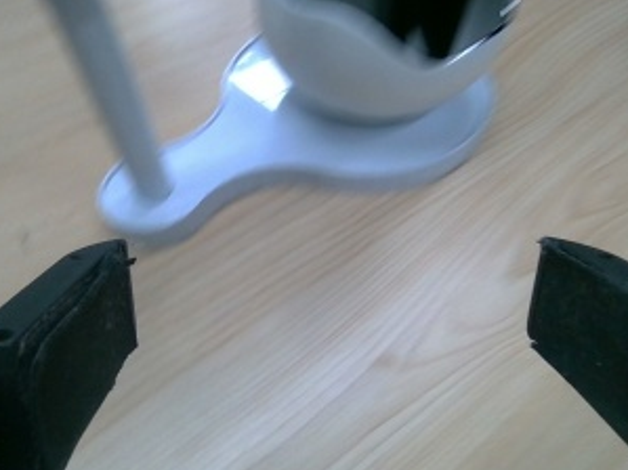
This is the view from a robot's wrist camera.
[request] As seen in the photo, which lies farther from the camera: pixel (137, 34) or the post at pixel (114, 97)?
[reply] pixel (137, 34)
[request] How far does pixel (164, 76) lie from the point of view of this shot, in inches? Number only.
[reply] 12.4
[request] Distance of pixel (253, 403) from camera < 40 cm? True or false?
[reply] True.
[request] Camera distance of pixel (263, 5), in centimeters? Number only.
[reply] 22.5
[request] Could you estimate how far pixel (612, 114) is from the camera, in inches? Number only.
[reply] 11.7
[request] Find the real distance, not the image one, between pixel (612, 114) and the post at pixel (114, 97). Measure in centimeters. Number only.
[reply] 29.2
